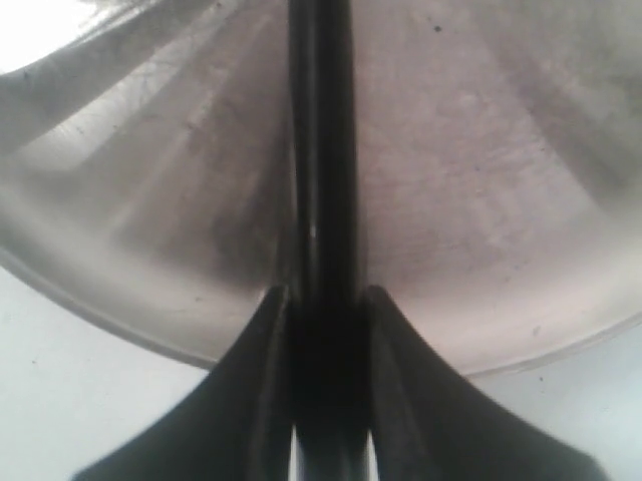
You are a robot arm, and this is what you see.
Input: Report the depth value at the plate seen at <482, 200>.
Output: Somewhere near 12.9 cm.
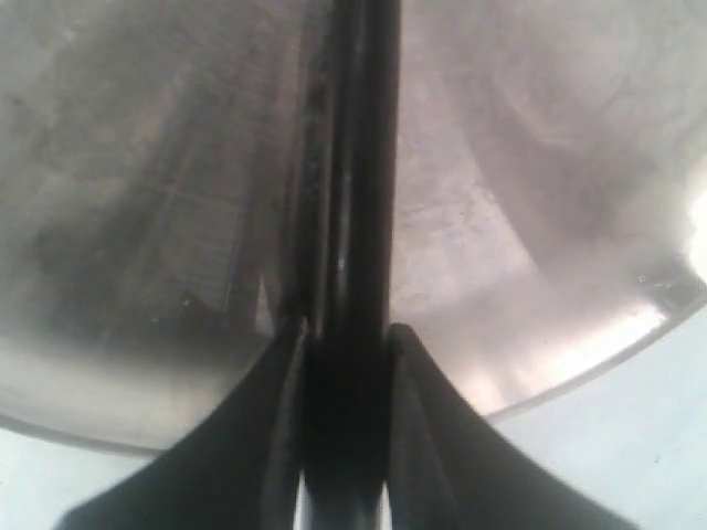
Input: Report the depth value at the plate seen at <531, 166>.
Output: Somewhere near 12.4 cm.
